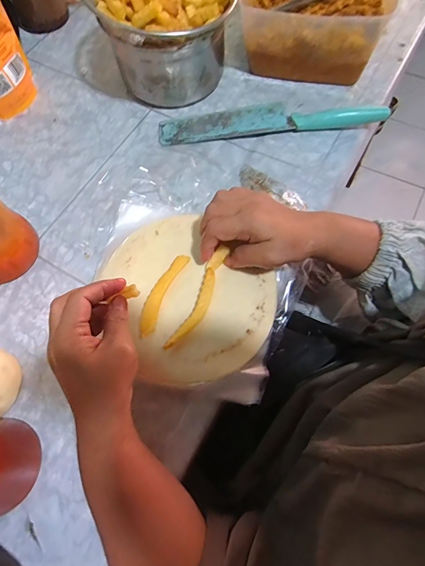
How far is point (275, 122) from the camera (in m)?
0.471
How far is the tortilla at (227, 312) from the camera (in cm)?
36.7
